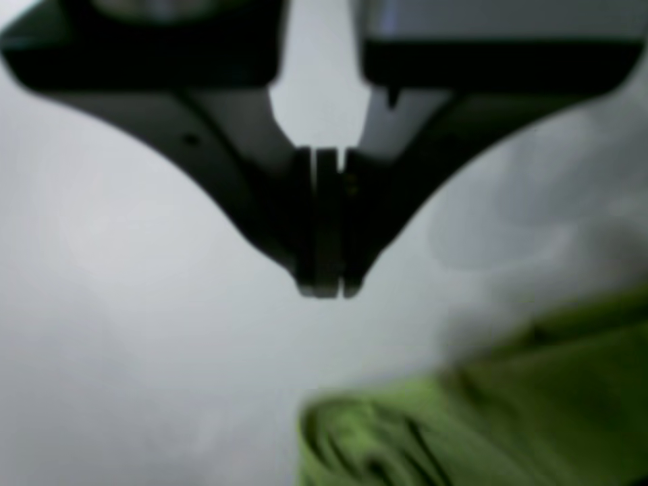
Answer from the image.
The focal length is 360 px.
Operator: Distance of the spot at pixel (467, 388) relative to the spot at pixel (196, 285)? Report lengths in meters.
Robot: Roughly 0.149 meters
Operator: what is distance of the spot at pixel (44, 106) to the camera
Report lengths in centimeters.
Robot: Roughly 19.4 centimeters
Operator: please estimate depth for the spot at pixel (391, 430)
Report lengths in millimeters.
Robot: Roughly 187 millimeters
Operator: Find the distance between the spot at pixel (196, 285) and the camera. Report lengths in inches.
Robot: Roughly 7.6 inches
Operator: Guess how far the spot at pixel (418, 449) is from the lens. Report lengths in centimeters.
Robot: Roughly 18.7 centimeters
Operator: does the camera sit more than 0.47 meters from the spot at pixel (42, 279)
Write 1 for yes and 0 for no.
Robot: 0
